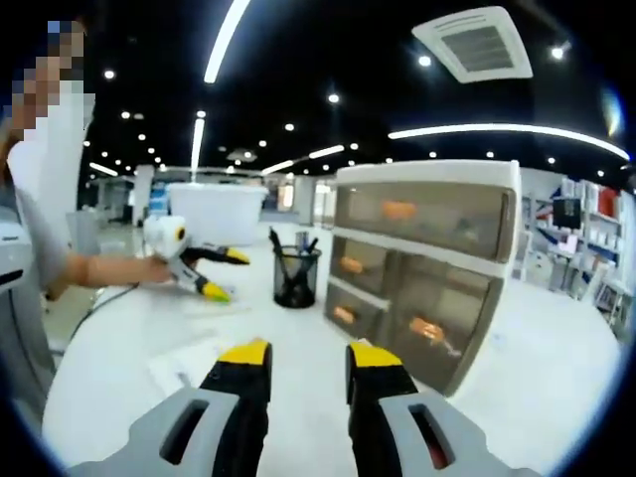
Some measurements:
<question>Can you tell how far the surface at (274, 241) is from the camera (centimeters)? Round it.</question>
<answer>I'd estimate 37 centimetres.</answer>
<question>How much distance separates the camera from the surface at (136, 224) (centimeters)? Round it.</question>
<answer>Around 458 centimetres.</answer>
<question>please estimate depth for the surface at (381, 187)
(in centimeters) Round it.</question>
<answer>That's 22 centimetres.</answer>
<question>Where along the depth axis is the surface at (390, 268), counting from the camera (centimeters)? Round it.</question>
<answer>Approximately 21 centimetres.</answer>
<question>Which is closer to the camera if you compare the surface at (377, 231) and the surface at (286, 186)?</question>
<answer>The surface at (377, 231) is in front.</answer>
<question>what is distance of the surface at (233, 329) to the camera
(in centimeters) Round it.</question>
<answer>27 centimetres.</answer>
